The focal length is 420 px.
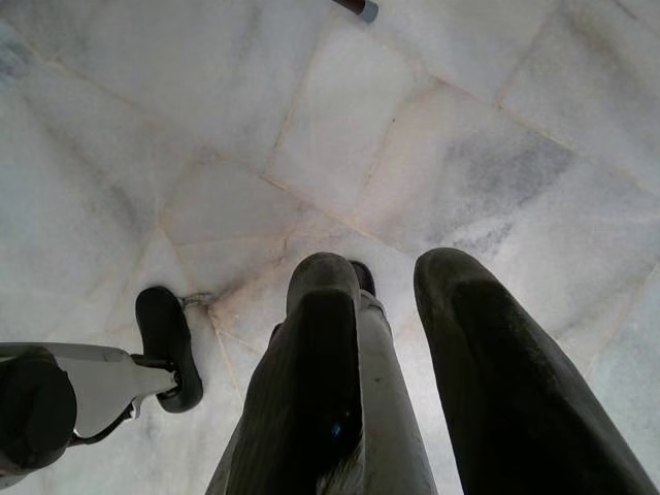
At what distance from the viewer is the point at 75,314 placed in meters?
0.648

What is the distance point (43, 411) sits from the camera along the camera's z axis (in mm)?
304

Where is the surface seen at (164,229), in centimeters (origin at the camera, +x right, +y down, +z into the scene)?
(-25.3, -1.9, 63.3)

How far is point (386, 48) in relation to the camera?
1.971ft

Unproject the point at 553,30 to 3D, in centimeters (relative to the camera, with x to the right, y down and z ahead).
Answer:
(31.8, -30.1, 58.5)

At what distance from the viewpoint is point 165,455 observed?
2.116 feet

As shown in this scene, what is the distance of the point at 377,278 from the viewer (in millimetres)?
614

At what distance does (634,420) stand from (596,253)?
0.250 metres

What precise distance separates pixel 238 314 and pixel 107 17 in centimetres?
49.6

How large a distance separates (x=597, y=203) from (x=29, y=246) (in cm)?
86.3

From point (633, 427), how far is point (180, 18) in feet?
2.963

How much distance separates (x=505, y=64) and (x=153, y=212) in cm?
56.6

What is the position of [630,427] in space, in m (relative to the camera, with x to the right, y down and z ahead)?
(0.439, 0.271, 0.600)

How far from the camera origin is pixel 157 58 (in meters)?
0.626

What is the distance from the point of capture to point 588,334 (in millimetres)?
599

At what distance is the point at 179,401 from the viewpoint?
0.592 metres

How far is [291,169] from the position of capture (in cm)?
61.7

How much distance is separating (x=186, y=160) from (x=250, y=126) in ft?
0.363
